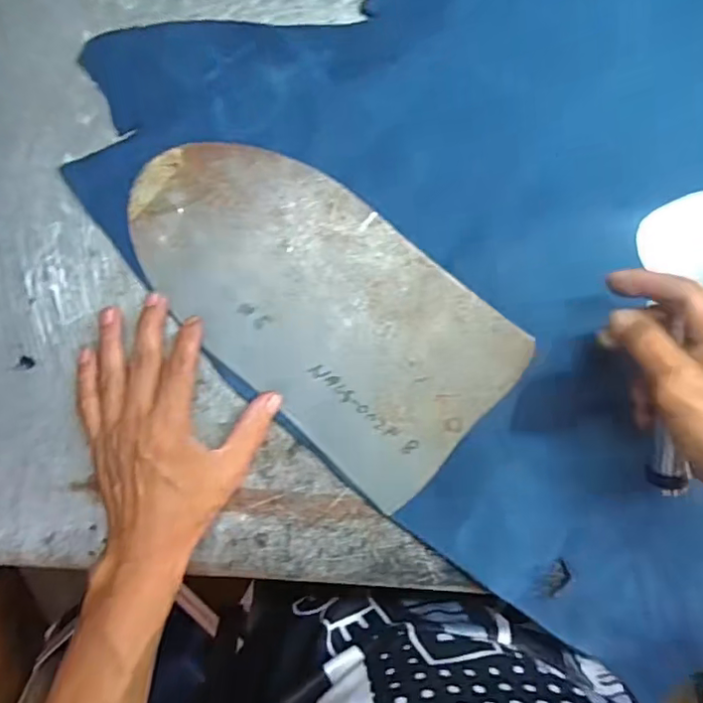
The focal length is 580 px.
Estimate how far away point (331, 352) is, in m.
0.396
